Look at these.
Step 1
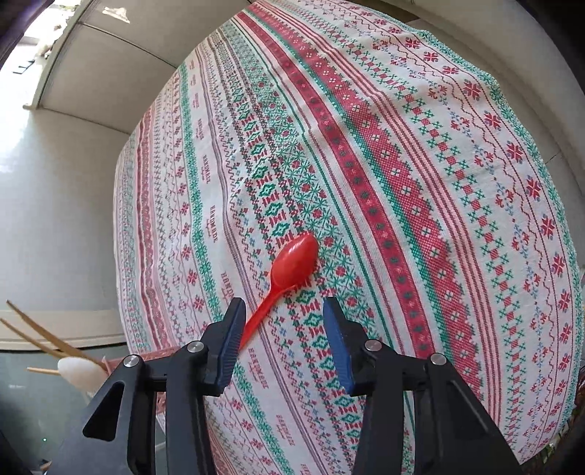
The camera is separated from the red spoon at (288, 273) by 156 mm.
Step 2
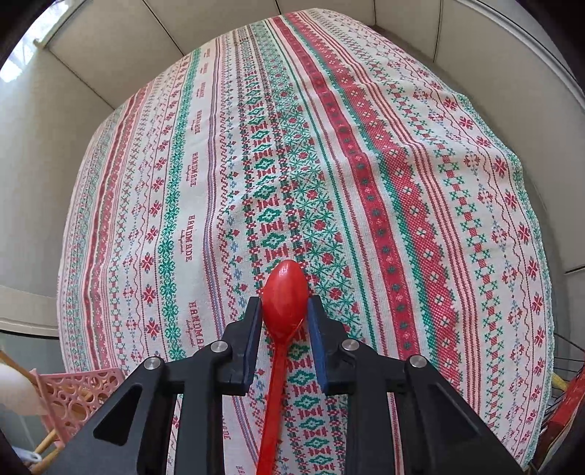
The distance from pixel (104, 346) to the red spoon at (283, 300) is 216 mm.
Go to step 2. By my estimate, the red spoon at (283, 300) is 118 mm from the camera.
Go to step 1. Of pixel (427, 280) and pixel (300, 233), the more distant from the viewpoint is pixel (300, 233).
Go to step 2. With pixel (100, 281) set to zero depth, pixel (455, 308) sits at -77 mm.
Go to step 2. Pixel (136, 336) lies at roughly 157 mm from the camera.
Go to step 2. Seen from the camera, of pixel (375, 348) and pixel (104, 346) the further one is pixel (104, 346).
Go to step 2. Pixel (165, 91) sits 259 mm from the camera.
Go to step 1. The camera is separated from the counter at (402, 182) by 129 mm.
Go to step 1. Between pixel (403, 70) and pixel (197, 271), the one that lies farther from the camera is pixel (197, 271).
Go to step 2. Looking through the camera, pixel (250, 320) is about 99 mm away.
